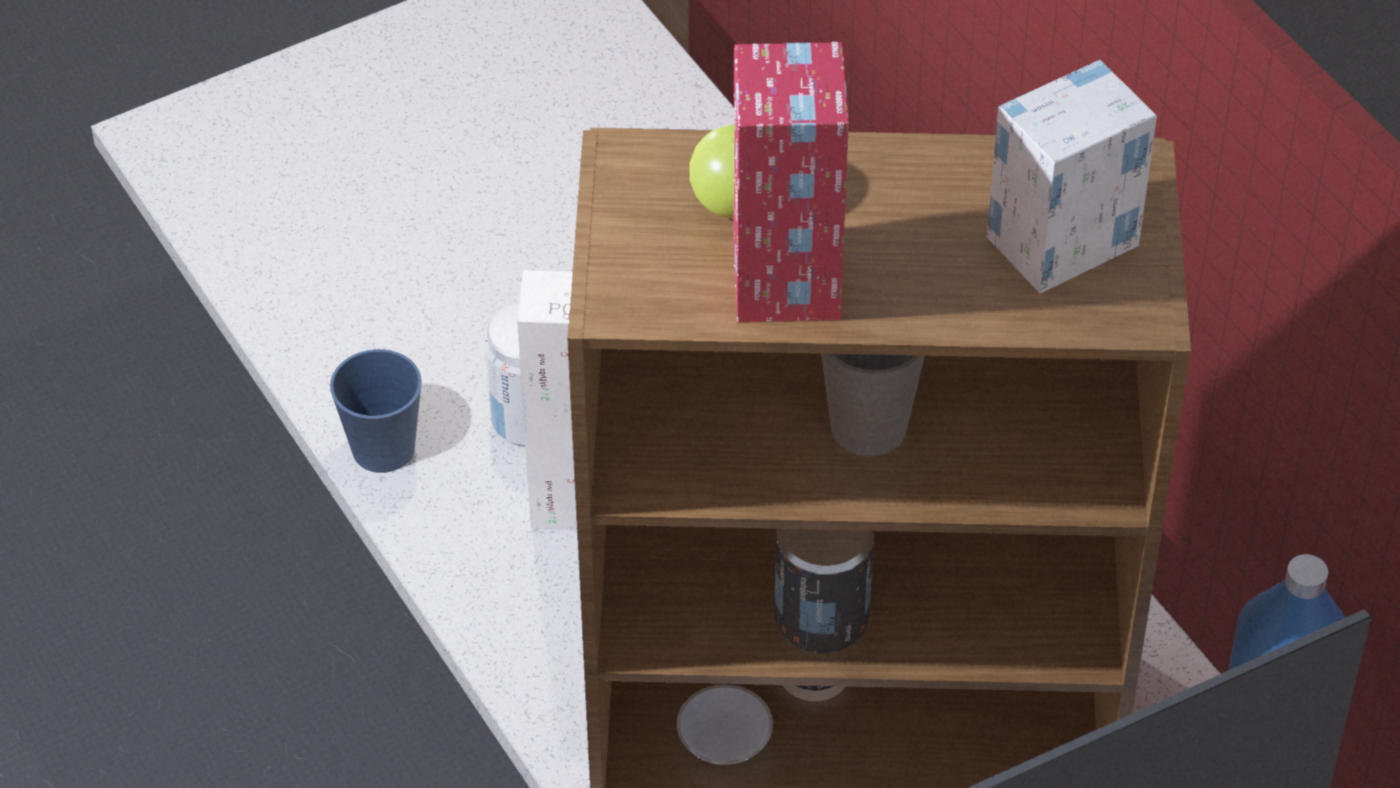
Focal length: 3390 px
(1) what is distance of the can @ (823, 587) to the camera
Roughly is fine.
Solution: Looks like 2.6m.
(2) Depth check: is the bowl @ (724, 724) in front of the box @ (789, 181) from the camera's point of view?
Solution: Nope
(3) At what distance from the camera does the cup @ (378, 407) appear? Roughly is fine.
Solution: Around 3.0m.
(4) Measure how much further back the point at (495, 762) is relative to the point at (799, 172). Roughly is fine.
Solution: Roughly 1.4m farther from the camera.
(5) Who is nearer to the camera, the point at (135, 541) or the point at (875, 737)?
Solution: The point at (875, 737) is closest.
